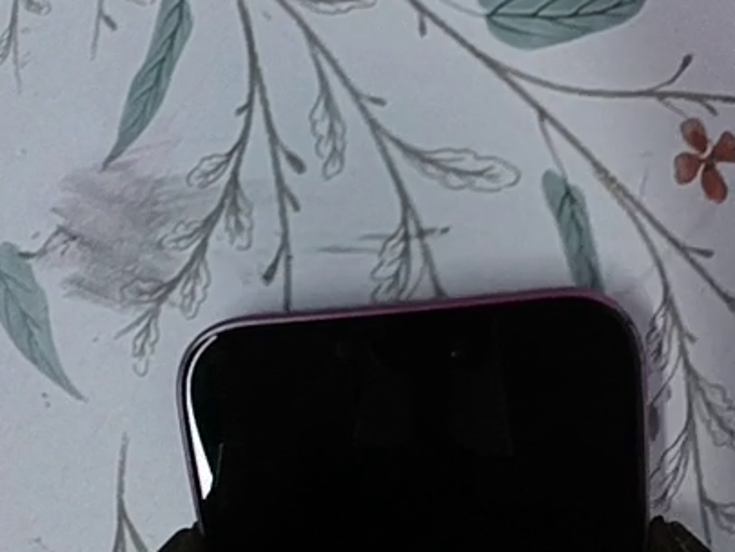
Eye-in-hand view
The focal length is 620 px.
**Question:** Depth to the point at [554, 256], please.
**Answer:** Around 9.6 cm.

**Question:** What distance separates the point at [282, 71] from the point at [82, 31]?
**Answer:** Around 4.0 cm.

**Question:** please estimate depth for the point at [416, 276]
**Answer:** Around 9.7 cm.

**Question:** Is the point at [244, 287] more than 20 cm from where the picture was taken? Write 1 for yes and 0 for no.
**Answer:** 0

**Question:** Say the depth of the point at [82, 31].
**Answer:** Around 9.9 cm.

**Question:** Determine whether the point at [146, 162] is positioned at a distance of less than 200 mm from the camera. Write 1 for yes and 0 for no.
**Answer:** 1

